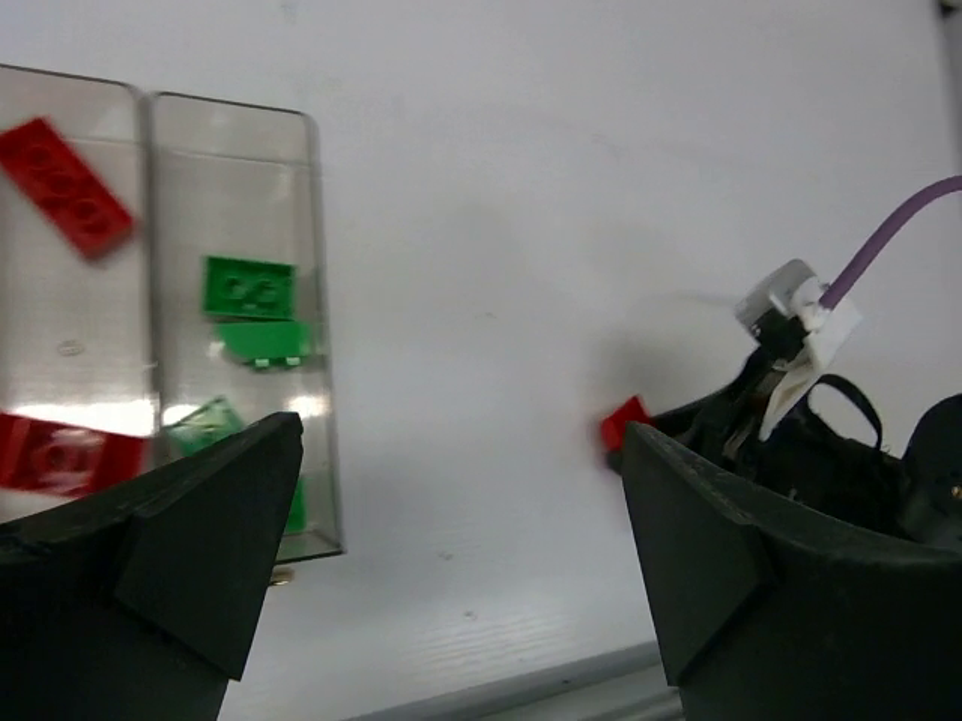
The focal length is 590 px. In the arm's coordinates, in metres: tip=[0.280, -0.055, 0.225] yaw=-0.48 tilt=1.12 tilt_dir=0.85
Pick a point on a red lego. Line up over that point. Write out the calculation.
Red lego: pixel (38, 161)
Spot straight below the gripper: (304, 454)
Error right in the picture ≈ -0.138 m
Error up in the picture ≈ 0.136 m
Picture right, in the arm's axes = (cos(yaw), sin(yaw)) = (cos(-0.48), sin(-0.48)) = (0.887, -0.462)
Picture up, in the arm's axes = (-sin(yaw), cos(yaw)) = (0.462, 0.887)
Move = error right · picture right + error up · picture up = -0.138 · (0.887, -0.462) + 0.136 · (0.462, 0.887) = (-0.060, 0.184) m
New position = tip + move = (0.280, -0.055) + (-0.060, 0.184) = (0.220, 0.129) m
Distance to move = √((-0.060)² + 0.184²) = 0.194 m
Lined up to begin with (within 0.02 m)? 0.194 ≥ 0.02, so no
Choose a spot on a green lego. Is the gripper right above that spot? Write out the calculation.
Green lego: pixel (242, 289)
Spot straight below the gripper: (304, 454)
Error right in the picture ≈ -0.041 m
Error up in the picture ≈ 0.086 m
Picture right, in the arm's axes = (cos(yaw), sin(yaw)) = (cos(-0.48), sin(-0.48)) = (0.887, -0.462)
Picture up, in the arm's axes = (-sin(yaw), cos(yaw)) = (0.462, 0.887)
Move = error right · picture right + error up · picture up = -0.041 · (0.887, -0.462) + 0.086 · (0.462, 0.887) = (0.003, 0.095) m
New position = tip + move = (0.280, -0.055) + (0.003, 0.095) = (0.283, 0.040) m
Distance to move = √(0.003² + 0.095²) = 0.095 m
Lined up (within 0.02 m)? 0.095 ≥ 0.02, so no
